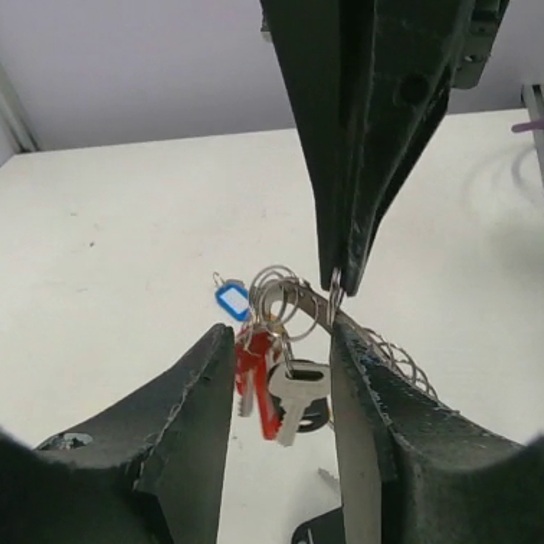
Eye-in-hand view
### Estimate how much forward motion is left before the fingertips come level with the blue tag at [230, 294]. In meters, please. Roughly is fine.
Looks like 0.21 meters.

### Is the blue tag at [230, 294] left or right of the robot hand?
Looks like left.

